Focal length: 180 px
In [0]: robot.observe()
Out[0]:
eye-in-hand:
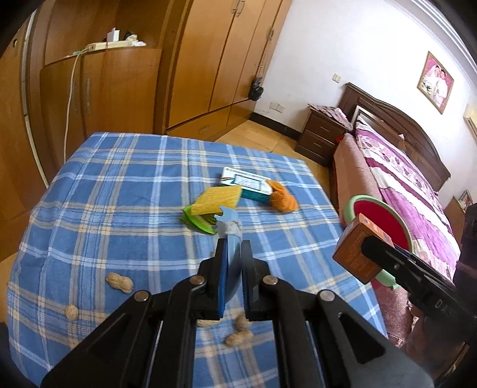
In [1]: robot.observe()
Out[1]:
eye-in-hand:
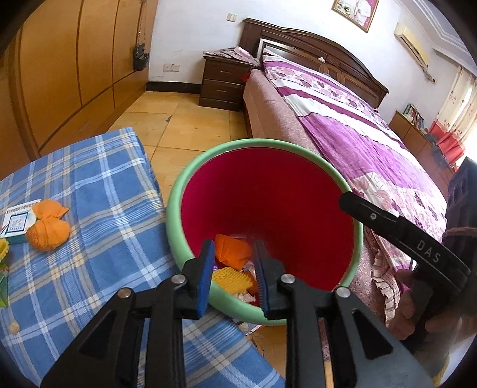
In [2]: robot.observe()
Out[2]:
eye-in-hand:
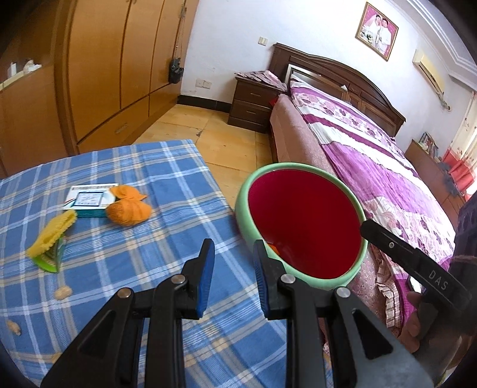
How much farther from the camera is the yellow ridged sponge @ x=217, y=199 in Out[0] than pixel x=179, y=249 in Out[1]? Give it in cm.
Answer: 9.5 cm
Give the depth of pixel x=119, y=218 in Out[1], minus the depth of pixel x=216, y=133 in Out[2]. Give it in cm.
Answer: -142.2 cm
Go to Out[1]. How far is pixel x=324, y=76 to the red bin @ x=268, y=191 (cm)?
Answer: 185.1 cm
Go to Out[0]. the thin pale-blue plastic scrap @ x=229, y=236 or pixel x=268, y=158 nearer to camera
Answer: the thin pale-blue plastic scrap @ x=229, y=236
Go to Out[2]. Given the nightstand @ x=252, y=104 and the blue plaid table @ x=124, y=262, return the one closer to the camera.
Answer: the blue plaid table
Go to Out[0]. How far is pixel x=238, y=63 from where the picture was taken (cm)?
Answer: 107.8 cm
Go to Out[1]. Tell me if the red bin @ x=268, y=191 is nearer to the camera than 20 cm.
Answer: no
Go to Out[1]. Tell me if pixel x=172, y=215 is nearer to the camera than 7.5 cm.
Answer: no
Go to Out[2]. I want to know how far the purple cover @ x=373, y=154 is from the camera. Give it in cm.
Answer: 95.1 cm
